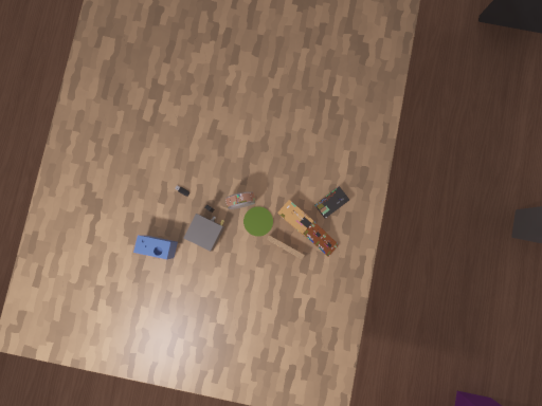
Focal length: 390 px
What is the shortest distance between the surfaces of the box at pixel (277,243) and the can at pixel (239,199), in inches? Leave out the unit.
4
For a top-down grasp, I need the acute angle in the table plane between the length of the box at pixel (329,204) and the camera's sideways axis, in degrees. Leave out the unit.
37
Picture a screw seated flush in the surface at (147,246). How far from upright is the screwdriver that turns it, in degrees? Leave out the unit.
1
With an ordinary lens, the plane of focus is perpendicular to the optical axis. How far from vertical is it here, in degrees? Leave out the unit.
84
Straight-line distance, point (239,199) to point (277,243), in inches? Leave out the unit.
7
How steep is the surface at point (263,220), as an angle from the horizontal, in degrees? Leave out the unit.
0
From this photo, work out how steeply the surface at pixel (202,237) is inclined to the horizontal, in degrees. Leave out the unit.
0
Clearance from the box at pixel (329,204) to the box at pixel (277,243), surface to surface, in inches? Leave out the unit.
5
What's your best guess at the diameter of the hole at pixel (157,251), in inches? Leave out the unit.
1
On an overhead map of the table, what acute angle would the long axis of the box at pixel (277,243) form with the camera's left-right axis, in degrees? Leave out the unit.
29
